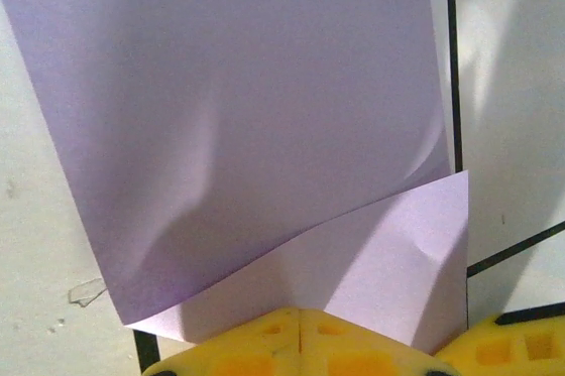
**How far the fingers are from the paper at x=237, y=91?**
5.6 cm

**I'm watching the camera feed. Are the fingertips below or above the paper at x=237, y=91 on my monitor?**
below

